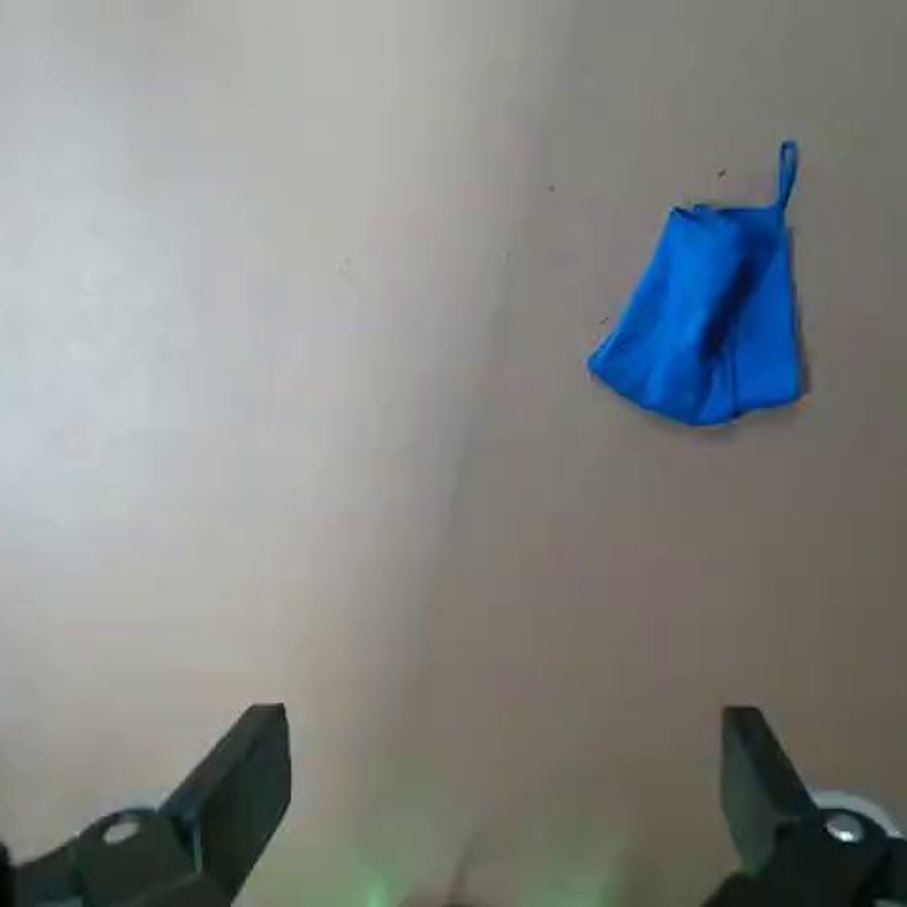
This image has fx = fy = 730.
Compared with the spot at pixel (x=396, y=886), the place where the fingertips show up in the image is higher.
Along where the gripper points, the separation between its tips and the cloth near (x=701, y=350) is 39.9cm.
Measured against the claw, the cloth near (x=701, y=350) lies right.
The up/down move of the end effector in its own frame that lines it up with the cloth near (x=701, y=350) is 8.8cm up.
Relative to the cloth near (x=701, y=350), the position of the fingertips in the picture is lower.
